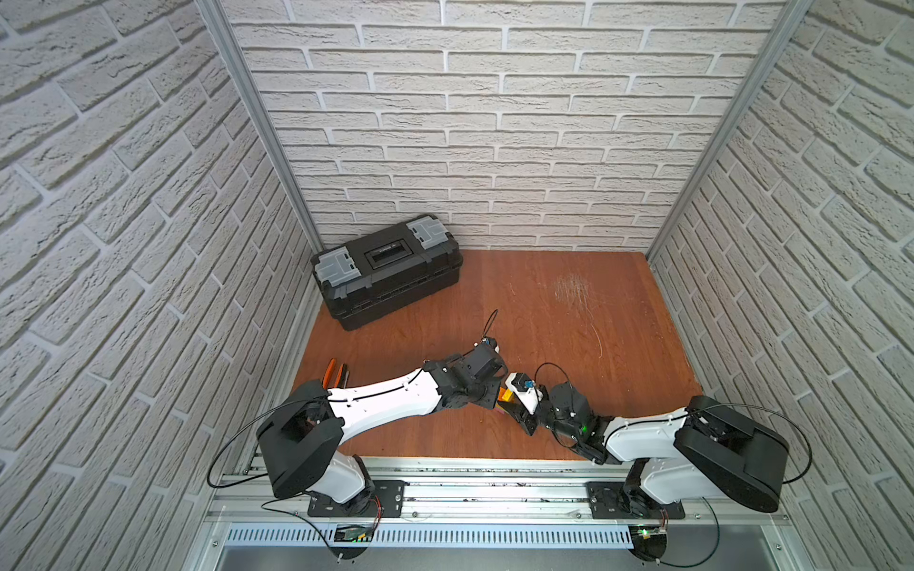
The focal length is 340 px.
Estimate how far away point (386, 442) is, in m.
0.837
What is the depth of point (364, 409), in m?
0.475
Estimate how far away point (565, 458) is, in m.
0.814
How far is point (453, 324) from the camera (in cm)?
104.8
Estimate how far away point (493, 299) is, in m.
1.112
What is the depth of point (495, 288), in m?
1.141
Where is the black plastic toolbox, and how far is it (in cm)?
(366, 286), 92.6 cm
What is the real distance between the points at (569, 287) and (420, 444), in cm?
66.9
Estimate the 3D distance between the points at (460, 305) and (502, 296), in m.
0.139
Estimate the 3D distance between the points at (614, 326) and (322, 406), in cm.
86.5
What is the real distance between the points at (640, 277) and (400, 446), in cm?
93.0
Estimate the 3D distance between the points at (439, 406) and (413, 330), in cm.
47.4
